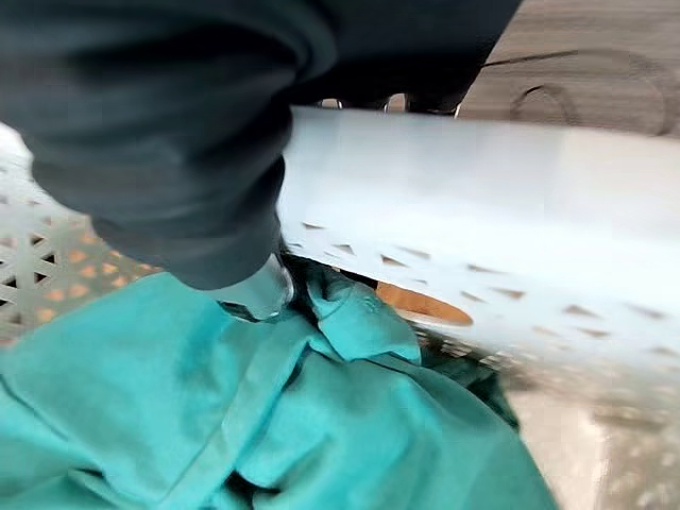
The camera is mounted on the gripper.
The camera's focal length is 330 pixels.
(1) From the camera, how far is pixel (x=304, y=325) (millimeters)? Roughly is fine. Say it as you would aloud.
Solution: one hundred ten millimetres
(2) What is the distance between the camera and pixel (x=51, y=271) (millimeters)? Roughly is fine. Say it as you would aloud.
Solution: one hundred forty-nine millimetres
(3) Tell me how much more distant pixel (x=332, y=392) is than pixel (x=62, y=135). In millimeters, please. Roughly is fine. Say it as you would aloud.
Solution: fifty-six millimetres
